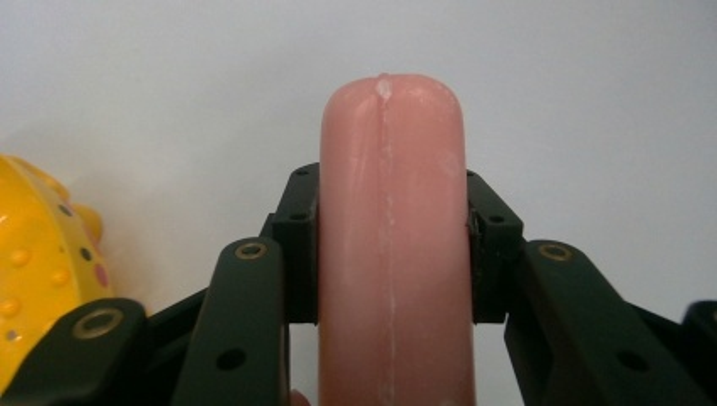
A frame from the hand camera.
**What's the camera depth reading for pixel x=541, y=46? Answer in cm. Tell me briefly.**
Close to 23.4 cm.

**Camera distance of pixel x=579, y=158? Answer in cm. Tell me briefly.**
Approximately 21.2 cm.

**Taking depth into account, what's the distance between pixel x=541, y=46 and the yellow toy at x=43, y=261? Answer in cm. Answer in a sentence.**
They're about 29.5 cm apart.

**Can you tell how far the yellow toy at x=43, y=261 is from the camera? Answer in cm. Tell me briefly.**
About 16.0 cm from the camera.

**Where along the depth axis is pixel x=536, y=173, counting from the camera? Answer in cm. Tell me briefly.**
Depth: 20.8 cm.

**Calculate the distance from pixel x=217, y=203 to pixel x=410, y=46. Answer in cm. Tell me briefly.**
Looks like 15.1 cm.

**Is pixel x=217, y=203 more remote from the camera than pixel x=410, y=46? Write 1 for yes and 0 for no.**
0

